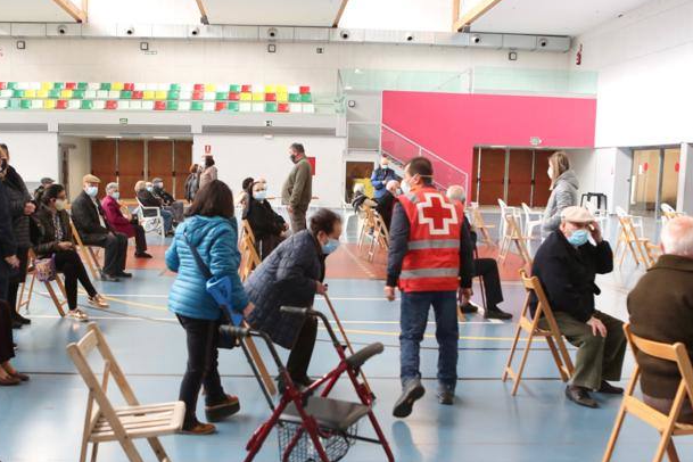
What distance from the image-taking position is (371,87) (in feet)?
78.3

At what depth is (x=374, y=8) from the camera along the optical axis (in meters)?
25.9

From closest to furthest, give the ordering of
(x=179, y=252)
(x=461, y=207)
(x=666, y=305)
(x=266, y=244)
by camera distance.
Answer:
(x=666, y=305) < (x=179, y=252) < (x=461, y=207) < (x=266, y=244)

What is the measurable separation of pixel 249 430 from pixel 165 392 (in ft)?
3.23

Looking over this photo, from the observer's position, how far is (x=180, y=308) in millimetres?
3923

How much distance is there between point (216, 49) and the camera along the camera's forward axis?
25527mm

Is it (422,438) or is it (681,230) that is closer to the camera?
(681,230)

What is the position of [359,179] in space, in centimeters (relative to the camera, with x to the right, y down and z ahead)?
(39, -177, 2483)

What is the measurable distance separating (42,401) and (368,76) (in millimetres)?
20447

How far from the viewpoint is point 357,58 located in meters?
26.0

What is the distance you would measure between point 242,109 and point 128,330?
17.2 metres

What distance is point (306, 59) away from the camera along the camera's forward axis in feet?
85.0

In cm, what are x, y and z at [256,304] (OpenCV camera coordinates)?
(-55, 45, 425)

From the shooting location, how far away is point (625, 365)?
6.10m

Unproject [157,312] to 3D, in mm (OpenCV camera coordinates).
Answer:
(-2085, 896, 7583)

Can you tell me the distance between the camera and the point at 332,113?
23.2 m

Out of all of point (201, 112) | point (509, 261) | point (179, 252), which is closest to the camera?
point (179, 252)

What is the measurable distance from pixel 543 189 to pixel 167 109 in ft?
47.1

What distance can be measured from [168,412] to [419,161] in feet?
8.72

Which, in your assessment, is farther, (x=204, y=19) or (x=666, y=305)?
(x=204, y=19)

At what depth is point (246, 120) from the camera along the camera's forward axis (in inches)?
904

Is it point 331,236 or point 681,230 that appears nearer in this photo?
point 681,230

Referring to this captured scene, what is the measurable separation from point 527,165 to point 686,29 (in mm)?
8412
